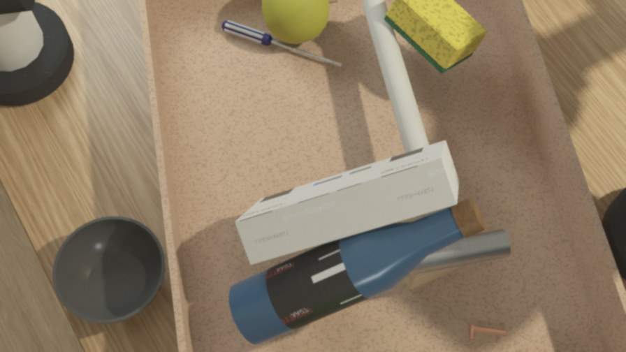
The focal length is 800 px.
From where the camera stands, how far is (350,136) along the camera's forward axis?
86.2cm

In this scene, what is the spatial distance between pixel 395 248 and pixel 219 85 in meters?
0.321

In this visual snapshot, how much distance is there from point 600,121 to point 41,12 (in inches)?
24.64

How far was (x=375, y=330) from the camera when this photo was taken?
2.543ft

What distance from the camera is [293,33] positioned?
0.860 m

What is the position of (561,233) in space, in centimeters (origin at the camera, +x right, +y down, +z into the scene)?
(25.4, 5.9, 81.9)

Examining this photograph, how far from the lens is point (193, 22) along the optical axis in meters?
0.920

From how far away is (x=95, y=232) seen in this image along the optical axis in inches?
31.07

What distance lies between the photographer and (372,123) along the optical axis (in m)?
0.868

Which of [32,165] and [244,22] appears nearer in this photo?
[32,165]

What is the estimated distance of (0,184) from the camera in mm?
1708

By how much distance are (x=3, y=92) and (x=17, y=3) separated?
13.9cm

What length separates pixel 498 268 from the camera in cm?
80.2

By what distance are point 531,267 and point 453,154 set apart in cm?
14.3

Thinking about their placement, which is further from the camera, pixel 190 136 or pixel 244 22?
pixel 244 22

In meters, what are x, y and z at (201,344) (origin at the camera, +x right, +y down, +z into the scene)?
(-0.107, 0.161, 0.767)
